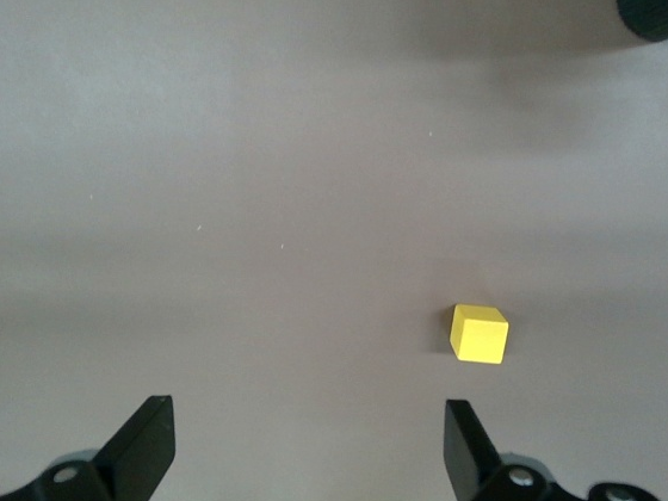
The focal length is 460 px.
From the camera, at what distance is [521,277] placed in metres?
0.534

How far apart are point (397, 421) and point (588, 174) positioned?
0.373 meters

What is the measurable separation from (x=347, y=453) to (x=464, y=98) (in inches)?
18.16

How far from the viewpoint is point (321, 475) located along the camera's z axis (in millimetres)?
615

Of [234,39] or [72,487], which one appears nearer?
[72,487]

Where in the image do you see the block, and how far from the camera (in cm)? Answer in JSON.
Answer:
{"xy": [477, 334], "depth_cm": 50.5}

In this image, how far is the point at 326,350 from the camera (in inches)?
22.48

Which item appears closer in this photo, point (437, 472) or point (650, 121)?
point (650, 121)

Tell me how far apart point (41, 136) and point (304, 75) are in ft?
1.017

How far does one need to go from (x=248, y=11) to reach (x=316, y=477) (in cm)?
57.4

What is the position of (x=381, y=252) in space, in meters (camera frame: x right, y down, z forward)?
(0.055, 0.002, 0.537)

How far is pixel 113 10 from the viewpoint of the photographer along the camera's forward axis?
48.9 cm

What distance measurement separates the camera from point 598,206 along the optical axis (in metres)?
0.509

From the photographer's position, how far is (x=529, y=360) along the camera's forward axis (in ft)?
1.833

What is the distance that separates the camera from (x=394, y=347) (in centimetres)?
56.5

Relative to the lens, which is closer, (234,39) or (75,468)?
(75,468)

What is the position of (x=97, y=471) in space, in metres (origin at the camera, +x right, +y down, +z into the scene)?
(-0.057, 0.054, 0.113)

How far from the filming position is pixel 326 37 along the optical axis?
0.483m
